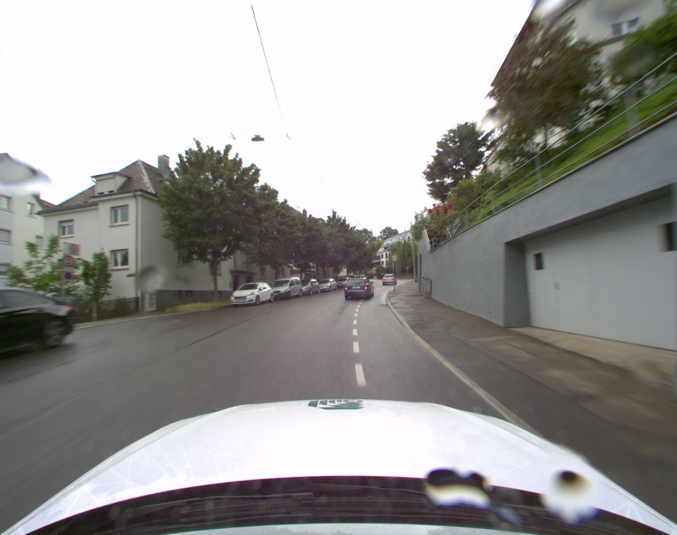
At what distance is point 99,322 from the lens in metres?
12.1

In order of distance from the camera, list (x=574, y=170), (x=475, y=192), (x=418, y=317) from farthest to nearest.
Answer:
(x=475, y=192)
(x=418, y=317)
(x=574, y=170)

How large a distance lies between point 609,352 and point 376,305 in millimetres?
11563

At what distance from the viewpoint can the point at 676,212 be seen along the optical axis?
4261 mm

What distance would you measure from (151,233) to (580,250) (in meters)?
22.4

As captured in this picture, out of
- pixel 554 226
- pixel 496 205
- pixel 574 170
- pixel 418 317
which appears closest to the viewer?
pixel 574 170

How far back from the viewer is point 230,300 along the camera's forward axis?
24.1 metres

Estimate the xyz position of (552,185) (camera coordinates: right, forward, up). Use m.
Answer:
(4.35, 6.95, 1.64)

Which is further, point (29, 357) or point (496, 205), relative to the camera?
point (496, 205)

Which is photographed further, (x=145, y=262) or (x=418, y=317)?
(x=145, y=262)

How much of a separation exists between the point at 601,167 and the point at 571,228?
171cm

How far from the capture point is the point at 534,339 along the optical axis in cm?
691

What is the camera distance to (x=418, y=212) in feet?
58.1

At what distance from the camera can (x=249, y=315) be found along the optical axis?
520 inches

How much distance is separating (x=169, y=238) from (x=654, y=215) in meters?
22.3

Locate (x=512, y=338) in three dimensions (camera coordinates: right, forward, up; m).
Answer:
(3.71, 7.22, -1.50)

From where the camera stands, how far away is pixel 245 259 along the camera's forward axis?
107ft

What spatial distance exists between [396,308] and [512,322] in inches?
230

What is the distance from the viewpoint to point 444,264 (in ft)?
51.4

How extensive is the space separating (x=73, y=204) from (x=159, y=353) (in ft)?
79.4

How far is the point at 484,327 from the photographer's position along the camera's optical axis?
8.57m

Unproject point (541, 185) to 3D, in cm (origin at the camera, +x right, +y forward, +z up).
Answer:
(450, 758, 179)
